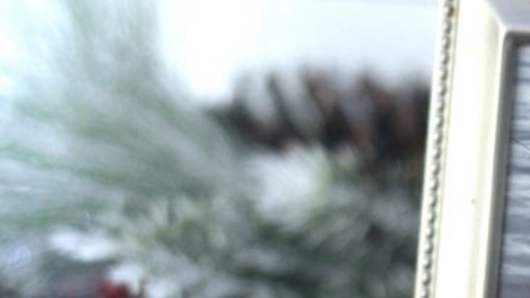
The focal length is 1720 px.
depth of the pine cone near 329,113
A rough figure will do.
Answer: approx. 518 millimeters
